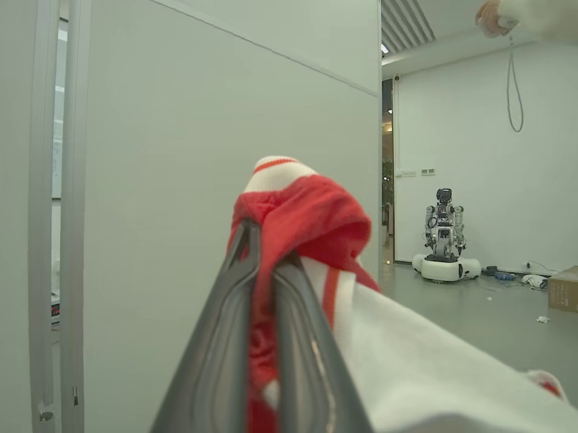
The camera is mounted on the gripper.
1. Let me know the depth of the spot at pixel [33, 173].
0.415 m.
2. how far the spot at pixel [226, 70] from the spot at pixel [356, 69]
0.635 m.
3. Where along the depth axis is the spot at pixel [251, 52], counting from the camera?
0.766 m.
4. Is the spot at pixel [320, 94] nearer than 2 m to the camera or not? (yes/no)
Yes.
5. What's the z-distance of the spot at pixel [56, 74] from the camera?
0.439 m.
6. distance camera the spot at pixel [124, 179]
0.527 m.
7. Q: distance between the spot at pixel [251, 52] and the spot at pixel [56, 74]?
0.482 m.
